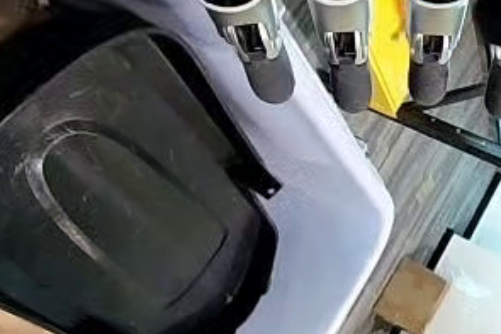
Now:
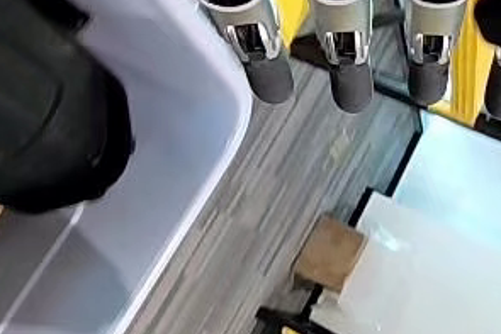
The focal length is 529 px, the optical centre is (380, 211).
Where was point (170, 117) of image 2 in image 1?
[307, 243]
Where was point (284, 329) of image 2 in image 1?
out of view
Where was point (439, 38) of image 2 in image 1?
on the gripper
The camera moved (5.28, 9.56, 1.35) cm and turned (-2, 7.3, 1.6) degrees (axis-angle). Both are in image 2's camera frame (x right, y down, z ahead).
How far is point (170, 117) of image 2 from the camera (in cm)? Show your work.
Same point in image 1: (307, 243)
Lens distortion: small
Corrected for the turn = (307, 243) rotated by (2, -7.3, -1.6) degrees = (238, 228)
Parallax in y = 228 - 117 = 111 px
Pixels from centre = 228 - 211 = 17 px
Depth = (focal length * move down - pixels from centre * move ahead) / parallax = (529 * 9.56 - 17 * 1.35) / 111 = (5057.24 - 22.95) / 111 = 5034.29 / 111 = 45.4 cm
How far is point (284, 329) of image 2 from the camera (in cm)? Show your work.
Same point in image 1: out of view, so can't triangulate
Estimated depth: about 172.3 cm
